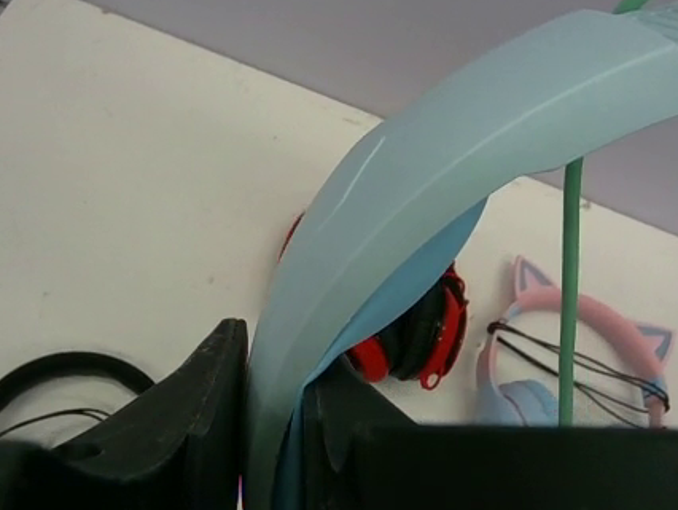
Q1. Is it the case that pixel (228, 282) lies farther from the camera than pixel (373, 147)? (yes/no)
A1. Yes.

Q2. What's the z-distance of pixel (581, 61) from the camera? Report lengths in cm. Roughly is fine.
A2. 8 centimetres.

Q3. Depth order question: does pixel (249, 437) come after pixel (393, 196) going away from the camera? (yes/no)
A3. Yes.

Q4. Tell me how far into the scene pixel (67, 153) sits, measured from the camera. Report lengths in cm. Roughly is fine.
A4. 57 centimetres.

Q5. Please estimate how far pixel (249, 437) lies from pixel (393, 196). Report lengths in cm. Roughly is fine.
A5. 5 centimetres.

